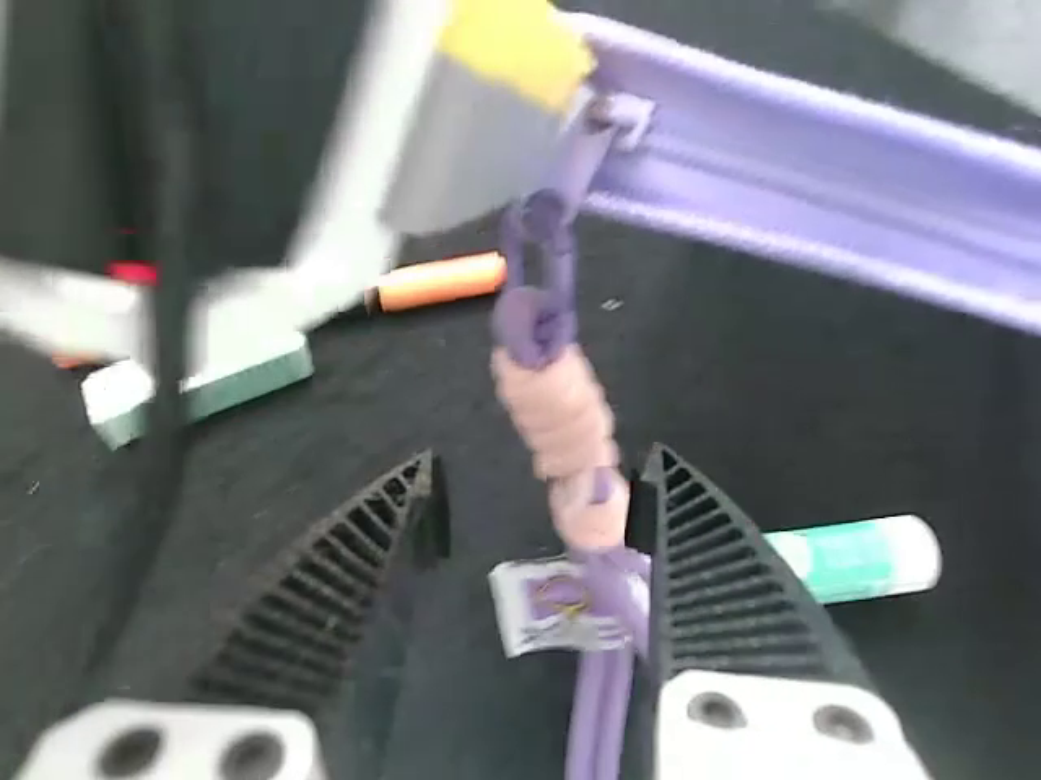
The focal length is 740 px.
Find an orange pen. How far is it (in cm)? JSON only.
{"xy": [433, 281], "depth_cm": 24.8}
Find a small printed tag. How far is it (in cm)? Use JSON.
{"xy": [544, 605], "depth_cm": 19.6}
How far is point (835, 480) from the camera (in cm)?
22.5
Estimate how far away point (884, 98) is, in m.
0.326
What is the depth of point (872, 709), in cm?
7.5
